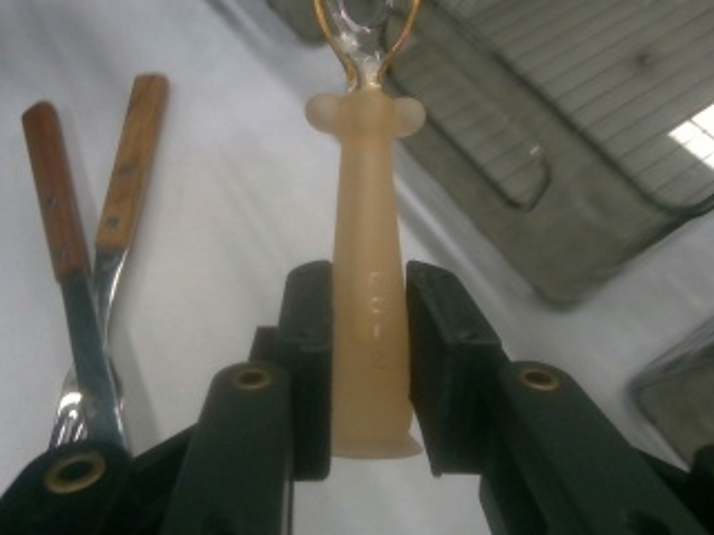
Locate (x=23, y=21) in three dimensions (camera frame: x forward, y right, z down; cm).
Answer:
(25.8, -18.7, -13.8)

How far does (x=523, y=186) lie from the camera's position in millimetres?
165

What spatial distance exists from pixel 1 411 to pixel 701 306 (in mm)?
270

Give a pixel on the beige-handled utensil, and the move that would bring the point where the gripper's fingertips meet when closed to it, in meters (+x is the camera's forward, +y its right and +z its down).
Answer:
(369,302), offset (-0.032, 0.001, -0.001)

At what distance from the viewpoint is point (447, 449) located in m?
0.07

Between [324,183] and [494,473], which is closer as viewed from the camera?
[494,473]

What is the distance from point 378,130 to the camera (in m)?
0.09

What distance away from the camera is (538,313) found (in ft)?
0.64

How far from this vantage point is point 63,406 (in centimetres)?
17.2

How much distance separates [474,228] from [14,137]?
222 mm

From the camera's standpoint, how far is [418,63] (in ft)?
0.59

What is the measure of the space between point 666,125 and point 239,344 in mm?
215

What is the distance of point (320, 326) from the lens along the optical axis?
0.07 meters

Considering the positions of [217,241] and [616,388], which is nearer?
[616,388]

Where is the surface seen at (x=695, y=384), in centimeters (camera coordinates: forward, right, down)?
(14.9, 9.9, 3.5)

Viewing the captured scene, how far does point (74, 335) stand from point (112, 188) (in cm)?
6.5

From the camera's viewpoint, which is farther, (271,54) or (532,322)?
(271,54)

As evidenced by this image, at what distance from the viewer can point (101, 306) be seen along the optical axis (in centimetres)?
18.3
